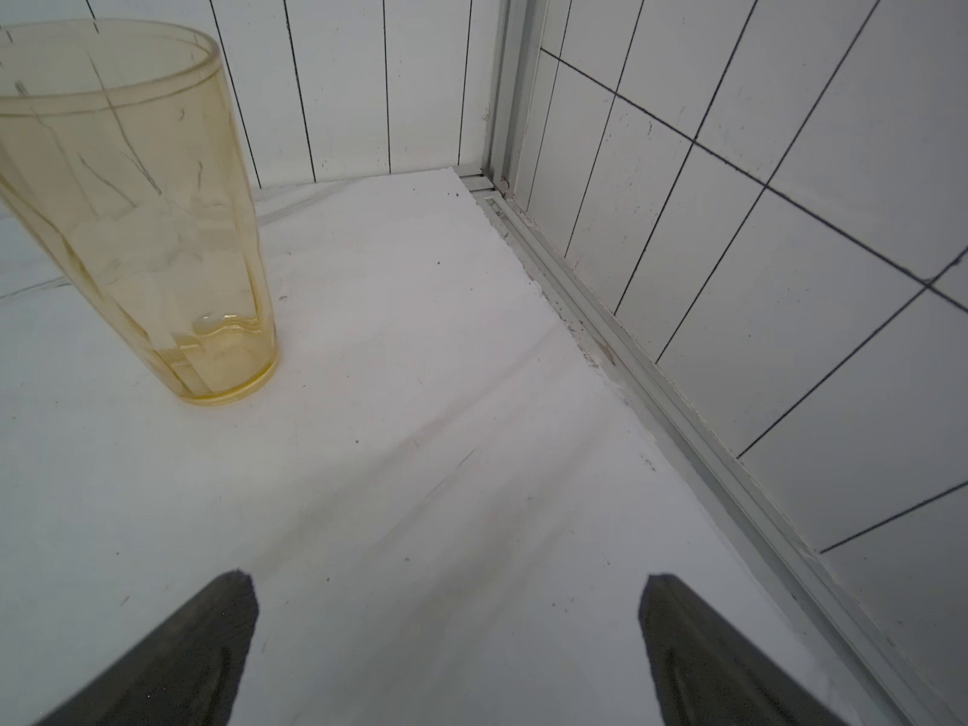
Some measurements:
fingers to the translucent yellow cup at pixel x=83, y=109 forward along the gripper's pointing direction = 6.7 cm
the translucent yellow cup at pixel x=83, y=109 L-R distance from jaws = 10.4 cm to the left
